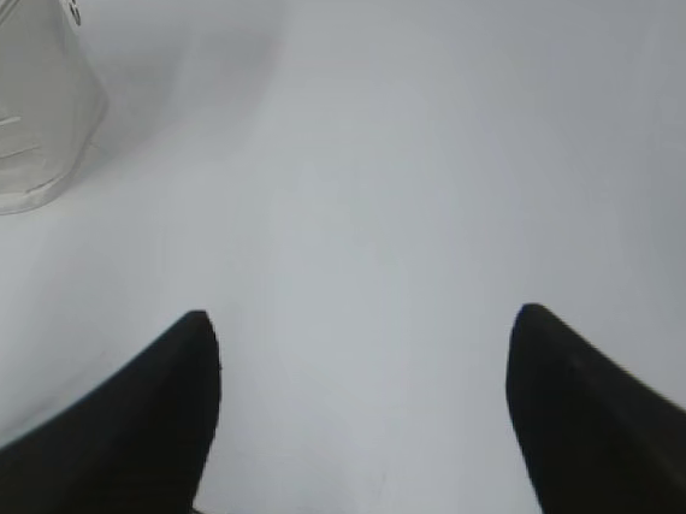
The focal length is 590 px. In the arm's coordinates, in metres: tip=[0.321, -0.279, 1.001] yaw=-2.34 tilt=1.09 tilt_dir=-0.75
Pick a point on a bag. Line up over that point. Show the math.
Bag: at (27, 100)
Spot straight below the gripper: below the picture
Error right in the picture ≈ -0.213 m
Error up in the picture ≈ 0.247 m
Picture right, in the arm's axes = (cos(yaw), sin(yaw)) = (cos(-2.34), sin(-2.34)) = (-0.696, -0.718)
Picture up, in the arm's axes = (-sin(yaw), cos(yaw)) = (0.718, -0.696)
Move = error right · picture right + error up · picture up = -0.213 · (-0.696, -0.718) + 0.247 · (0.718, -0.696) = (0.326, -0.019) m
Goal = tip + move = (0.321, -0.279) + (0.326, -0.019) = (0.647, -0.298) m
Length of the move = √(0.326² + (-0.019)²) = 0.327 m
Already lined up (within 0.02 m)? 0.327 ≥ 0.02, so no
